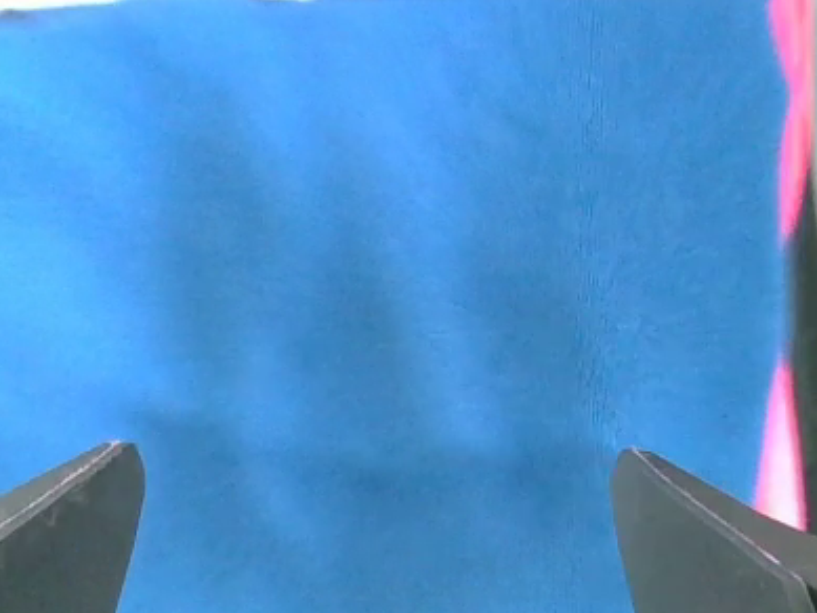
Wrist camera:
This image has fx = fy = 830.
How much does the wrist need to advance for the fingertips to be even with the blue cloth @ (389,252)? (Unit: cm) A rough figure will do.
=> 7 cm
